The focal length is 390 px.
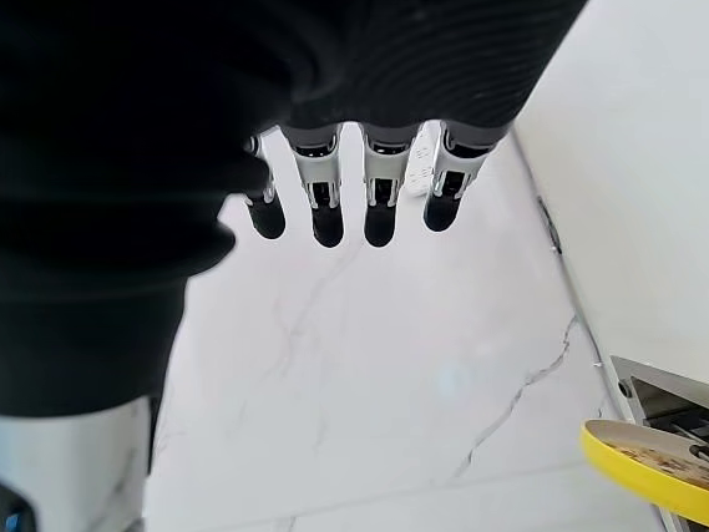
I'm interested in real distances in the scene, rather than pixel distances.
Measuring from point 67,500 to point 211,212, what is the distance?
5.1cm

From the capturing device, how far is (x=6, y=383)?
0.167 feet

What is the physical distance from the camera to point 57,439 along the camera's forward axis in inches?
2.23

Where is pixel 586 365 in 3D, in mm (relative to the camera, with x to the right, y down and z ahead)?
(405, 175, 681)

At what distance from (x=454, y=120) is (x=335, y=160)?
61 mm

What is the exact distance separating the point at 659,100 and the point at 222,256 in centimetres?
36.3

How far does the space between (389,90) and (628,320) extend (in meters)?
0.549

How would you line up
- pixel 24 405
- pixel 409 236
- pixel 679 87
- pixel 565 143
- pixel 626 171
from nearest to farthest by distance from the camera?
pixel 24 405 → pixel 679 87 → pixel 626 171 → pixel 565 143 → pixel 409 236

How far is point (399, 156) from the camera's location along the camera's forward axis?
142mm

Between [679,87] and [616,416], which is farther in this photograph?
[616,416]

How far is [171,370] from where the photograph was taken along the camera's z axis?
40.19 inches

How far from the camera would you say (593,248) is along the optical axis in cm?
53.8

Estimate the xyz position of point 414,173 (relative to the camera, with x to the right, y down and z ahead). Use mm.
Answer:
(120, -184, 808)

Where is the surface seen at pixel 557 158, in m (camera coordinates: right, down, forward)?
(0.281, -0.147, 0.563)

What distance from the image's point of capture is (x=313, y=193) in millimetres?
165

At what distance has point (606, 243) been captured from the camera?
19.48 inches

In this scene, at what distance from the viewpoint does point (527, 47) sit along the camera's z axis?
0.074 m

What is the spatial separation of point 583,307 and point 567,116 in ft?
1.140

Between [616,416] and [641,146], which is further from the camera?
[616,416]

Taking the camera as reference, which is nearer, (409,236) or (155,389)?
(155,389)

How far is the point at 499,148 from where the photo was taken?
30.57 inches

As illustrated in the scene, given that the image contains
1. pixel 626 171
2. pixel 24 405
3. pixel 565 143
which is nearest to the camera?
pixel 24 405

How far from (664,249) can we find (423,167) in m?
0.495
